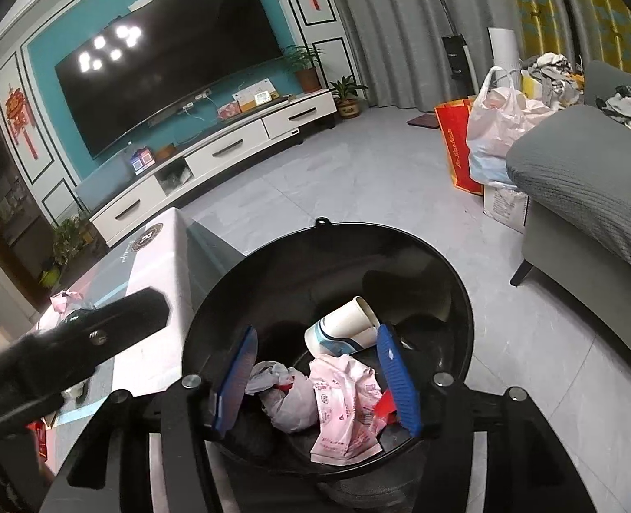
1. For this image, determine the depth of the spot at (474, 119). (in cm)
roughly 59.6 centimeters
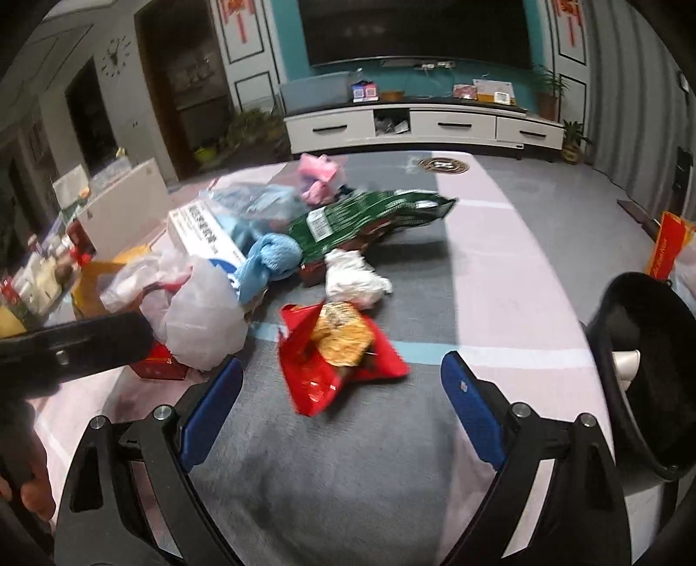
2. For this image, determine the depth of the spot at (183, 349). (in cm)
roughly 13.7 centimeters
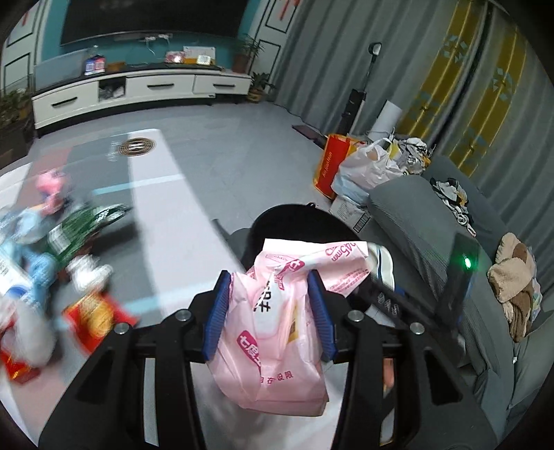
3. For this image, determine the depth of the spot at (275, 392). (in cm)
roughly 8.0 centimeters
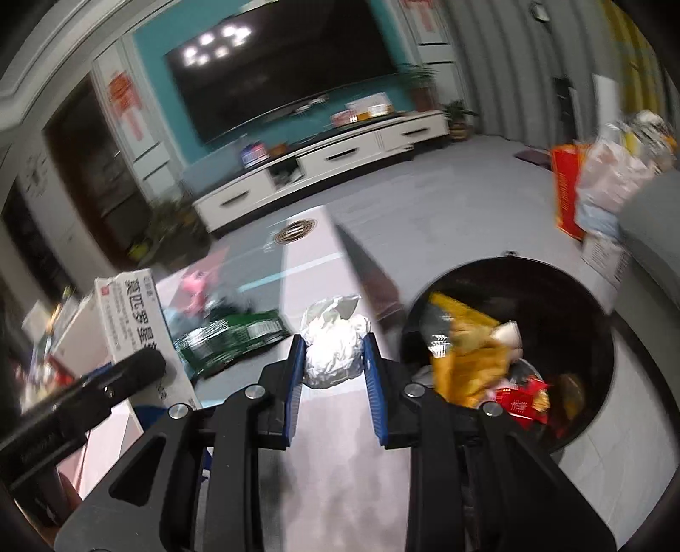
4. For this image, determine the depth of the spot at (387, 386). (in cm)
roughly 8.5 centimeters
